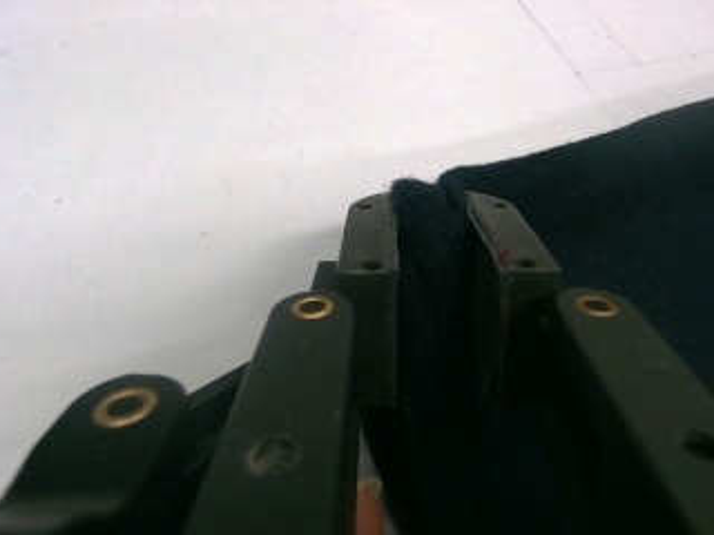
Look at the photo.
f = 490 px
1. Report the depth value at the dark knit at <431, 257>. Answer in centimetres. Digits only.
10.2
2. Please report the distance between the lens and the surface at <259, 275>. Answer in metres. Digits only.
0.114
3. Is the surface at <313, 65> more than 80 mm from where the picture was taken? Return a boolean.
true
